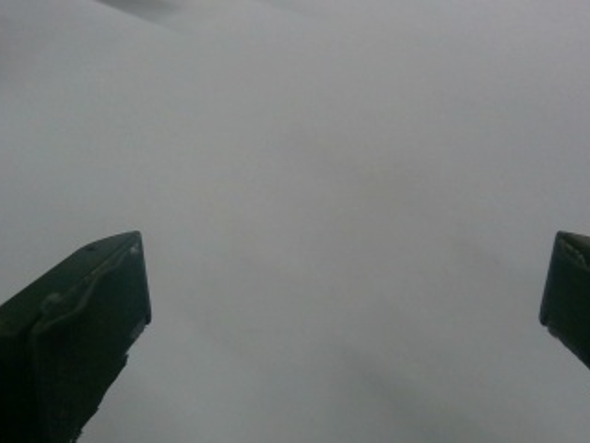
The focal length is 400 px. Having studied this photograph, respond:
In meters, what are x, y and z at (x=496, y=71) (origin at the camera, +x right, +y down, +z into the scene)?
(0.127, -0.095, 0.247)

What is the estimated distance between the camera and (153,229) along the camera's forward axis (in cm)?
20.7

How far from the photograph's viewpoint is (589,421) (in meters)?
0.142

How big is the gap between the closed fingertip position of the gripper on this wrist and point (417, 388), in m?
0.081

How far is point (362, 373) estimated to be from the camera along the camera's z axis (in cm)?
16.0

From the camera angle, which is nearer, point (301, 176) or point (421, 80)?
point (301, 176)

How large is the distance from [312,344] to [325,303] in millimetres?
19

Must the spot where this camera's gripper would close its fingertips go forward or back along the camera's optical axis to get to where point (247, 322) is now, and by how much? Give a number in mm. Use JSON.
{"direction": "forward", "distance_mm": 64}

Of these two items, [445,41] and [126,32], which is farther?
[126,32]

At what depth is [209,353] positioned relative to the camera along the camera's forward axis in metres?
0.170

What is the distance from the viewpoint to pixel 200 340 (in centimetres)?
17.4

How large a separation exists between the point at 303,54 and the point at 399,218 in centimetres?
14.5

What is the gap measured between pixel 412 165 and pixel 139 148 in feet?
0.518

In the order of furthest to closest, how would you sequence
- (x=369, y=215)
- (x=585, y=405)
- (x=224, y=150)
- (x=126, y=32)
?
(x=126, y=32), (x=224, y=150), (x=369, y=215), (x=585, y=405)

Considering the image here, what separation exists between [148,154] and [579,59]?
0.897 feet

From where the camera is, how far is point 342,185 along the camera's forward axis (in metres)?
0.210

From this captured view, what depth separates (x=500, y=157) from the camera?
210 mm

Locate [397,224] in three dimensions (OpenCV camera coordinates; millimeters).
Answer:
(50, 1, 194)

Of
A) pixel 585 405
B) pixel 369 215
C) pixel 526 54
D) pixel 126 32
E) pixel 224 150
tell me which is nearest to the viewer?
pixel 585 405

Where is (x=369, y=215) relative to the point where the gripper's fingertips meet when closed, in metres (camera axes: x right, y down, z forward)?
(0.024, -0.010, 0.087)

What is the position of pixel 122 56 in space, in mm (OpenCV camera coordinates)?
(-125, -120, 295)

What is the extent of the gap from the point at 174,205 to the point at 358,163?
3.97 inches

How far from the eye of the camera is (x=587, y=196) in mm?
192

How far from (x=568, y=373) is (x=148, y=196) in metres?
0.211

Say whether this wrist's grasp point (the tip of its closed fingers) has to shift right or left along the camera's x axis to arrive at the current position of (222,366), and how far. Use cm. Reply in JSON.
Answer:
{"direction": "left", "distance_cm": 4.3}

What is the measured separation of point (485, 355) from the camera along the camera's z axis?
15.8 cm

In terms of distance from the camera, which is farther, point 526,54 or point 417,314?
point 526,54
